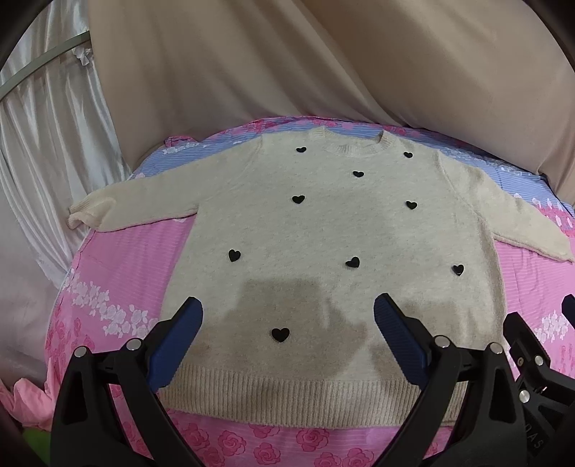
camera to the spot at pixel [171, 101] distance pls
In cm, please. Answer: 44.3cm
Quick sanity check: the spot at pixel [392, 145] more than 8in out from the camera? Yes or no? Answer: yes
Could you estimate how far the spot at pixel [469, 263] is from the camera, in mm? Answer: 225mm
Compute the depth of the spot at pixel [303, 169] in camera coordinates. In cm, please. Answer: 35.1cm
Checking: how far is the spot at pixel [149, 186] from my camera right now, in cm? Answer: 39.3cm
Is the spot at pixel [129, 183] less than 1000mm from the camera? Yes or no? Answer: yes
